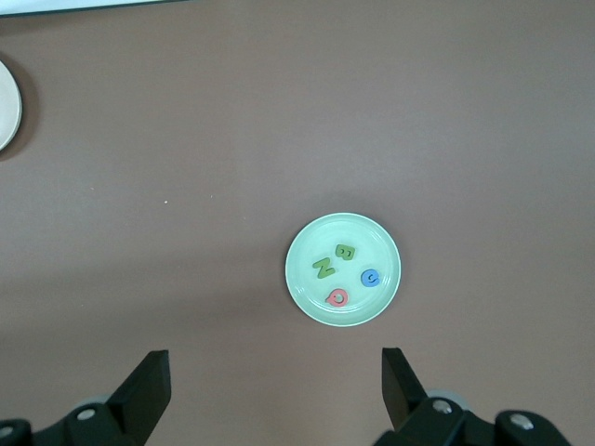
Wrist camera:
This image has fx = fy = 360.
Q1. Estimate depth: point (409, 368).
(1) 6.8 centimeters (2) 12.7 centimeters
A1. 2

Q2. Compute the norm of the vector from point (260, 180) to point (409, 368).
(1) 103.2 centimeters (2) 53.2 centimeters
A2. 2

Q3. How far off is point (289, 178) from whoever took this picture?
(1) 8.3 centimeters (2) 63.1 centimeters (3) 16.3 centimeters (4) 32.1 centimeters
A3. 2

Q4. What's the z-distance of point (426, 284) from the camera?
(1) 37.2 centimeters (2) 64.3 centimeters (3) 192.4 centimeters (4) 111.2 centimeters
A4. 2

